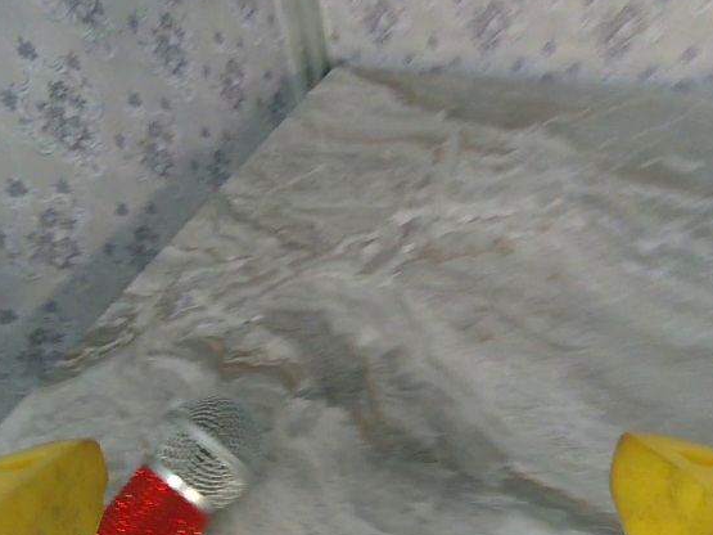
What's the range from the camera to the spot at pixel (278, 288) in centimeters?
Answer: Roughly 33.4 centimeters from the viewpoint.
What's the range from the camera to the spot at pixel (470, 152) in centimeters?
Answer: Roughly 41.1 centimeters from the viewpoint.
What's the range from the camera to the spot at pixel (708, 286) in centimeters?
Answer: Roughly 28.9 centimeters from the viewpoint.
What's the range from the camera to the spot at pixel (511, 292) in centimeters?
Answer: Roughly 30.6 centimeters from the viewpoint.
What's the range from the camera to the spot at pixel (192, 495) in centimeters?
Answer: Roughly 20.6 centimeters from the viewpoint.
What's the range from the camera to the spot at pixel (419, 299) in centimeters?
Answer: Roughly 31.1 centimeters from the viewpoint.
